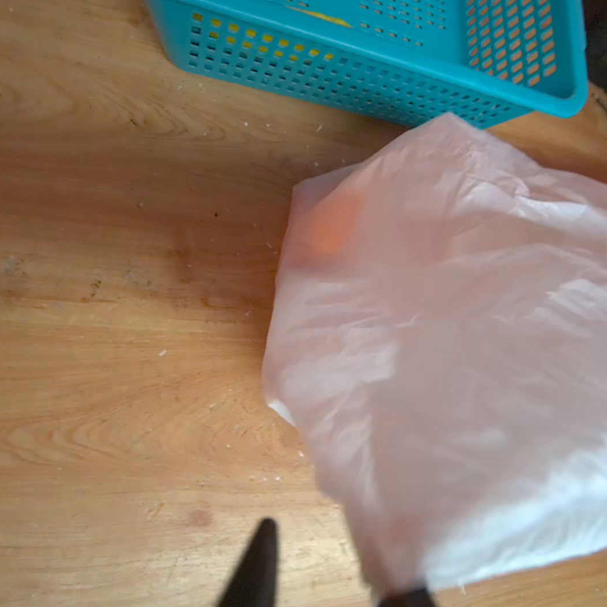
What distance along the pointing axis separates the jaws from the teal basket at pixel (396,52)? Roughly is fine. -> 223 mm
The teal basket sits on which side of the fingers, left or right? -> right
